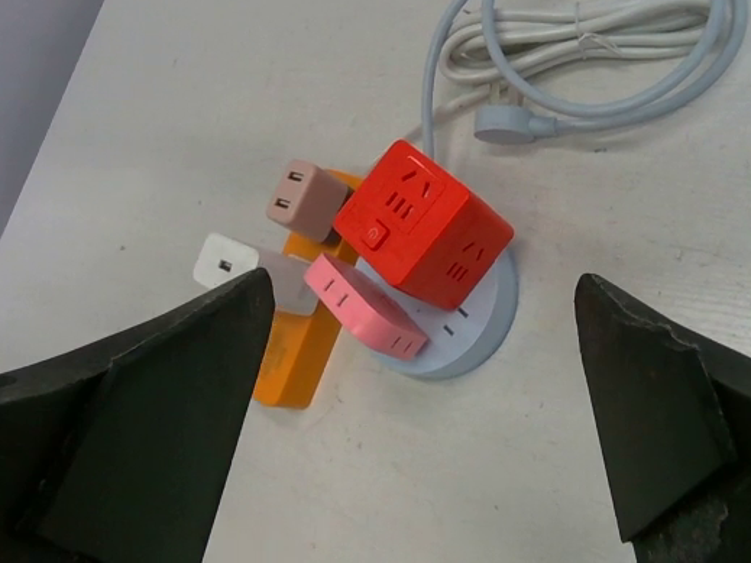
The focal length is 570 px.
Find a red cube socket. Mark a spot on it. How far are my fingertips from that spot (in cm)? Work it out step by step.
Where the fingertips would meet: at (422, 287), depth ≈ 14.9 cm
Red cube socket: at (411, 222), depth ≈ 27.3 cm
Ahead = object depth - fingertip depth = 27.3 - 14.9 = 12.4 cm
Right of the fingertips ≈ -1.0 cm
Down from the fingertips ≈ -1.7 cm
Distance = √(ahead² + right² + down²) = √(12.4² + (-1.0)² + (-1.7)²) = 12.6 cm
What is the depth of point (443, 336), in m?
0.31
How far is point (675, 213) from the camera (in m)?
0.30
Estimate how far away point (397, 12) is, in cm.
45.2
